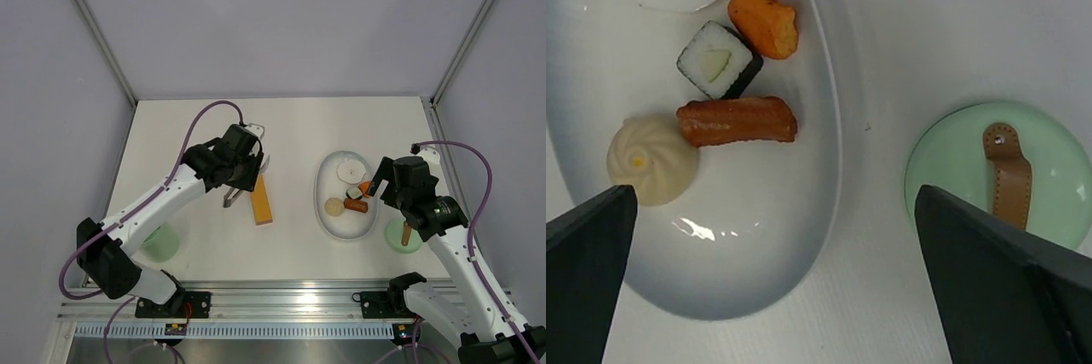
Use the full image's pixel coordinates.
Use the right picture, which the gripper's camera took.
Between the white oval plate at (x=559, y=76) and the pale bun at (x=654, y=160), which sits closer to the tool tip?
pale bun
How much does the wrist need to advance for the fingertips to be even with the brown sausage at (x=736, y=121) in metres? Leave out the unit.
0.124
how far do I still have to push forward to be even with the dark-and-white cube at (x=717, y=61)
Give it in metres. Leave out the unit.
0.157
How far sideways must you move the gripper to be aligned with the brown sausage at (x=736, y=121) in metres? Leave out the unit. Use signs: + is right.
-0.024
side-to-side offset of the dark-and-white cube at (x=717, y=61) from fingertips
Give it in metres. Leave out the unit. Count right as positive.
-0.037
